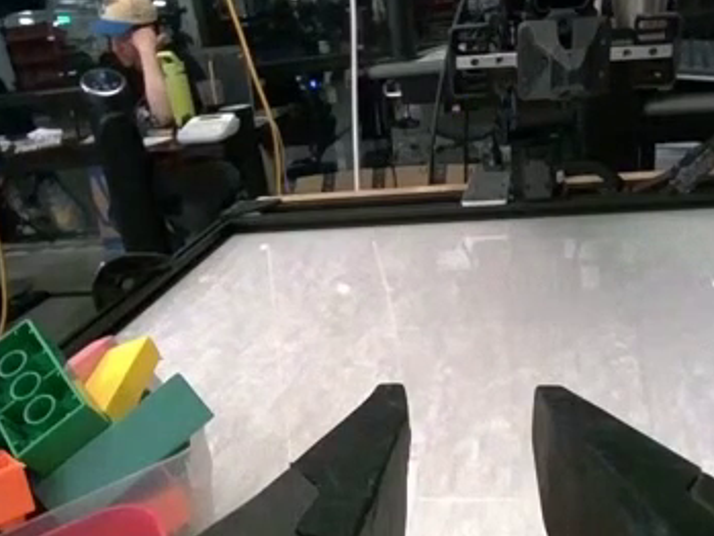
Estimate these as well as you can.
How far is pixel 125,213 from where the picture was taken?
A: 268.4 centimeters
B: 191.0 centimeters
B
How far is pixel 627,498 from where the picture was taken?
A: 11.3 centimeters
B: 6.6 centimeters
B
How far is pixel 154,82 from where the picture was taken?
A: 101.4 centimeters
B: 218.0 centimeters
B
